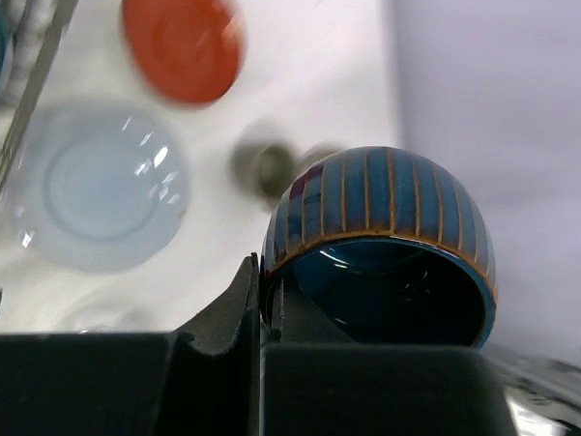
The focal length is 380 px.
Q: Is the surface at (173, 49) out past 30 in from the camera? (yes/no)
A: no
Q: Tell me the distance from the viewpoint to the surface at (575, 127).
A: 18.5 in
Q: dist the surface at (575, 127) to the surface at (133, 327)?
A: 22.4 in
